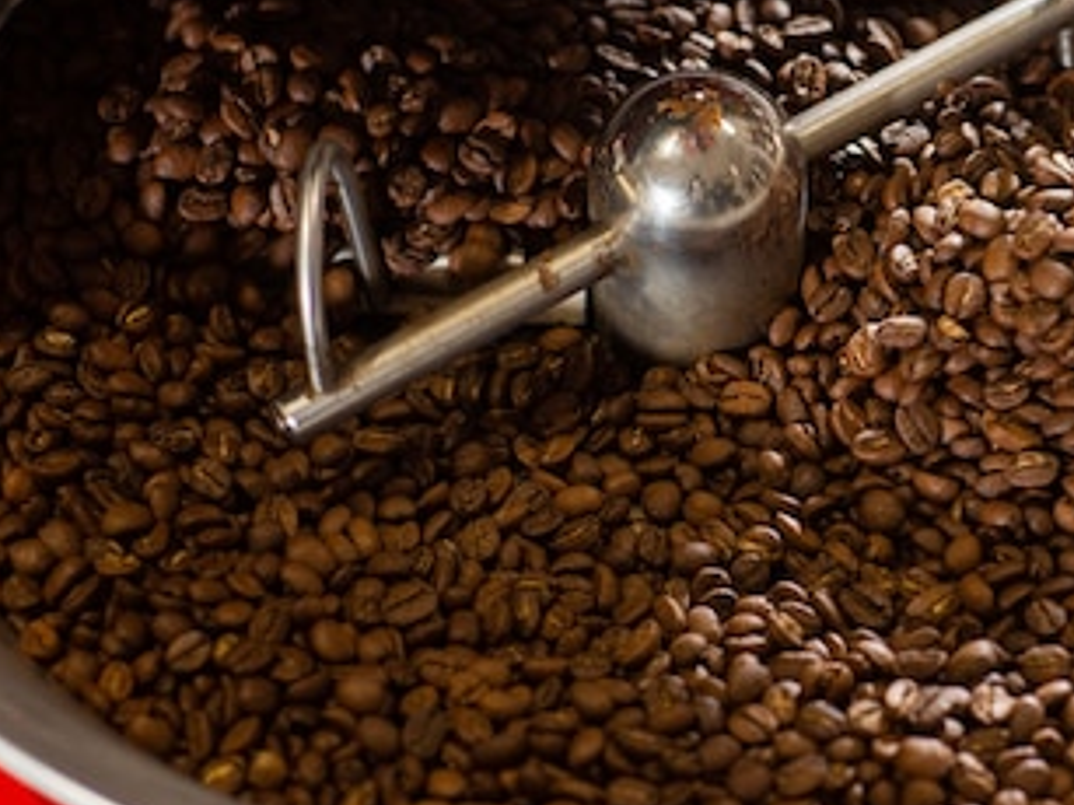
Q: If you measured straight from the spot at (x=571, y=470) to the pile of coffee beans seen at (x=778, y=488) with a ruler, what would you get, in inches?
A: 1.6 in
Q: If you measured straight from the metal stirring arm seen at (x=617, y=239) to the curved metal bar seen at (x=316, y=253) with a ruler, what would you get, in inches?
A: 2.5 in
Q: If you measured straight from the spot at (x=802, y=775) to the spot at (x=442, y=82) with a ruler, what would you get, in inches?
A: 7.2 in
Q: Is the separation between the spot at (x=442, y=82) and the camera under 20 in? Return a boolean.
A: false
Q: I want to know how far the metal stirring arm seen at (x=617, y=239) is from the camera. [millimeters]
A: 798 mm
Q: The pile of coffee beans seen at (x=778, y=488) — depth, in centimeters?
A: 80.8 cm
